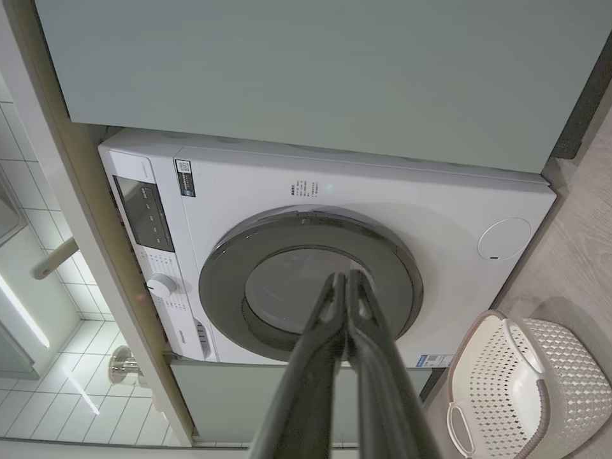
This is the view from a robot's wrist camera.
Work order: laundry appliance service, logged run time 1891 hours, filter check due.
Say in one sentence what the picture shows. The picture shows a sideways view of a built-in front-loading washer with a laundry basket nearby and a gripper in the foreground.
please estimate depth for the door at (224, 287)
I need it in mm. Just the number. 669
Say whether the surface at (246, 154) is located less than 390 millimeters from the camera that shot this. Nope
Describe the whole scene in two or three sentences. A white front-loading washing machine with a dark round door sits beneath a counter between pale green-grey panels, and the view is turned on its side. A white perforated basket stands on the floor in front of it, and white tiles line the wall above the counter. The dark jaws of a gripper reach into the view toward the machine's door.
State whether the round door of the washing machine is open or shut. The round door is shut.
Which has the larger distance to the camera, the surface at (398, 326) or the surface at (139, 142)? surface at (398, 326)
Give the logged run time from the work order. The logged run time is 1891 hours.
